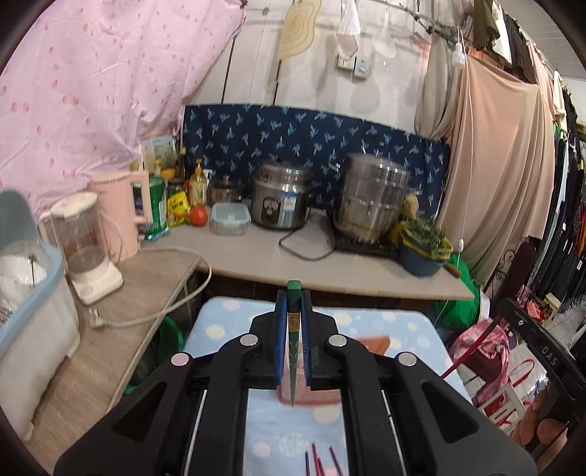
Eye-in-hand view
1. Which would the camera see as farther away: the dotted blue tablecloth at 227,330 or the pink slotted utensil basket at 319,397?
dotted blue tablecloth
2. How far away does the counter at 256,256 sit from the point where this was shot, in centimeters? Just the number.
73.7
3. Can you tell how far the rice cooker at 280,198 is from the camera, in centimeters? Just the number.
85.5
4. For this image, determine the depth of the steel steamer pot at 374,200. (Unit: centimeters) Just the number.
76.5
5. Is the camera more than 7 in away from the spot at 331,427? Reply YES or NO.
YES
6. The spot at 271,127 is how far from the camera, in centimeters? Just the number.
100.1
